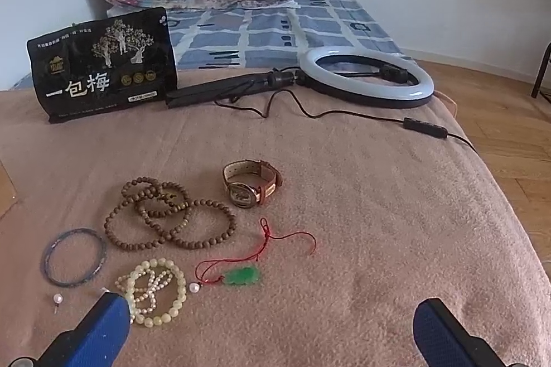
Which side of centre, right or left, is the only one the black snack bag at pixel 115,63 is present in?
left
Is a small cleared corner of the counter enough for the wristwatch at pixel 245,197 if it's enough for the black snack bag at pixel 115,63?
yes
